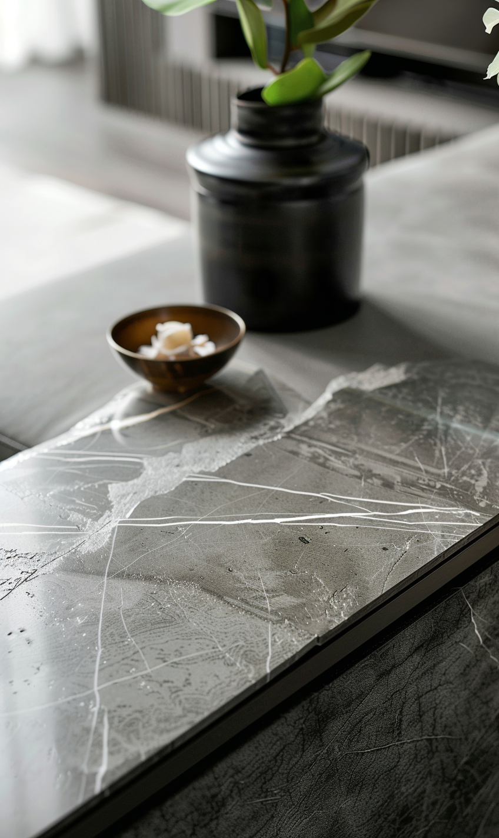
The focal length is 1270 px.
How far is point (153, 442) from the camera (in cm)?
97.1
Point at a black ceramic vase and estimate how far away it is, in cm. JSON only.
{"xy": [279, 216], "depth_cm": 106.9}
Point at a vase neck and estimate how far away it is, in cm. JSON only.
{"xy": [275, 122], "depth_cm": 106.9}
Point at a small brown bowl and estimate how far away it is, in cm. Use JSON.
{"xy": [176, 371], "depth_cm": 99.8}
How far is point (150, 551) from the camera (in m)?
0.862
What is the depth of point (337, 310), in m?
1.138
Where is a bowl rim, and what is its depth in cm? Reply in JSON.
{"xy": [172, 306], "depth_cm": 107.0}
